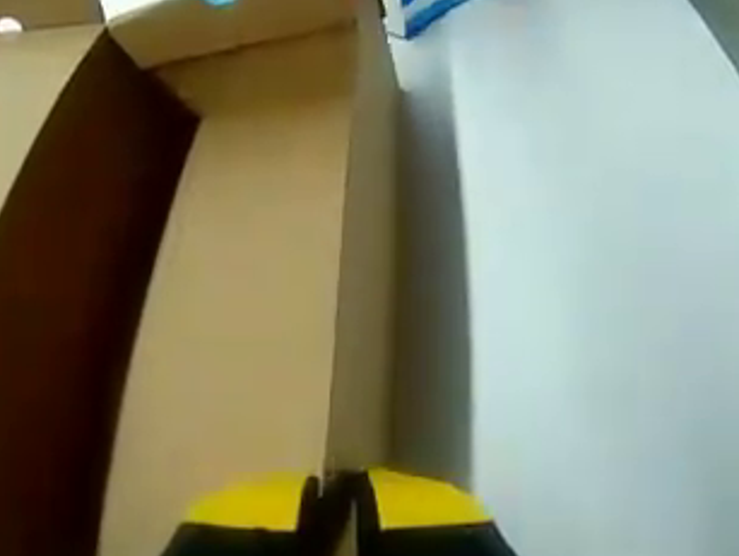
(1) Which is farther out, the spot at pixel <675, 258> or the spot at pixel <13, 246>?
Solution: The spot at pixel <675, 258> is deeper.
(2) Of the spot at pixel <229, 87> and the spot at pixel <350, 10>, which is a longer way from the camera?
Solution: Looks like the spot at pixel <229, 87>.
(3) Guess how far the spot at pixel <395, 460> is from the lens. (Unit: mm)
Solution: Approximately 185 mm.
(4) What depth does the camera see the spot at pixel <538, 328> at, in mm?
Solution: Approximately 199 mm.
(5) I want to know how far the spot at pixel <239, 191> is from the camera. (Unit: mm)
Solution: Estimated at 258 mm.
